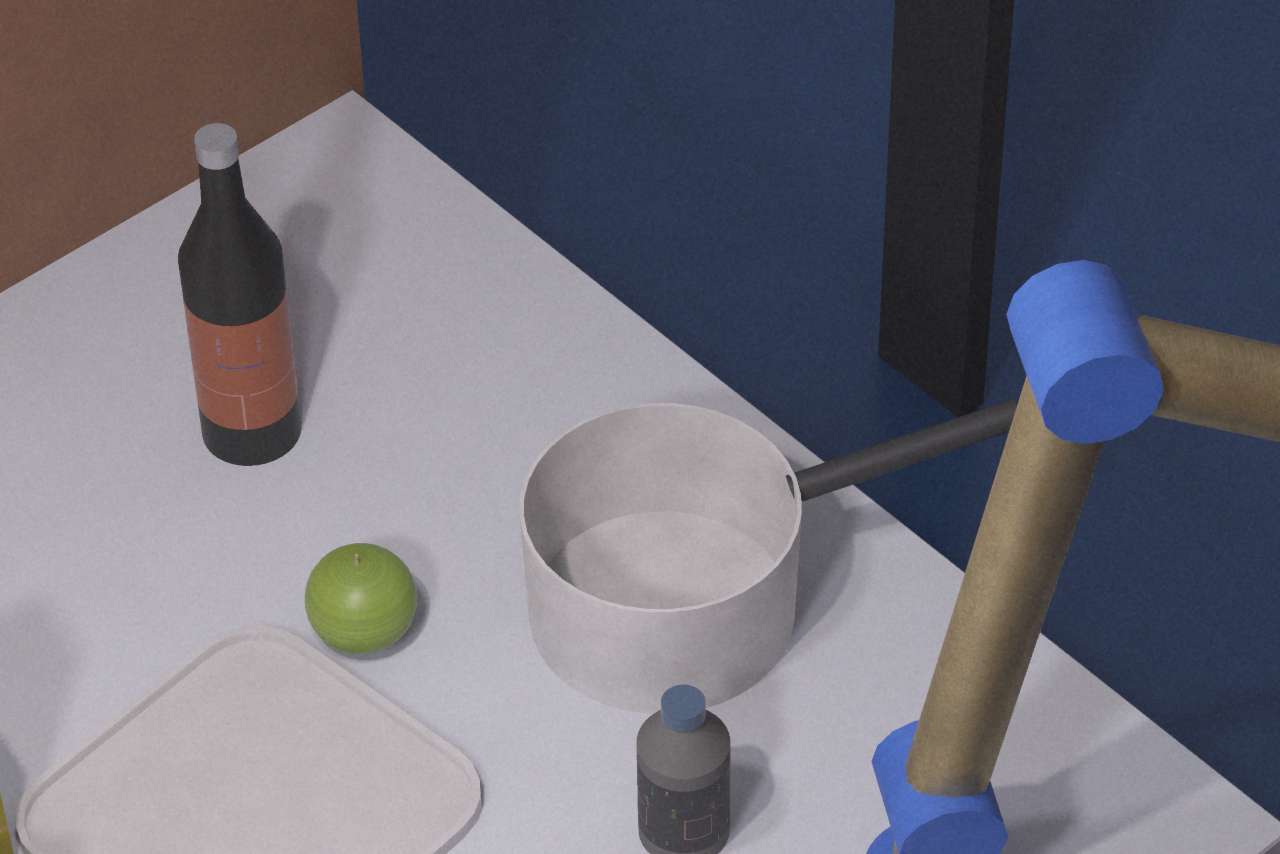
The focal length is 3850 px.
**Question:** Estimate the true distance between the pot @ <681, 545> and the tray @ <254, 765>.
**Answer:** roughly 36 cm

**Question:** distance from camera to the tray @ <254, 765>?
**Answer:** roughly 271 cm

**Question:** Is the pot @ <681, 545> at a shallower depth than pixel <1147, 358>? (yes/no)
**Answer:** no

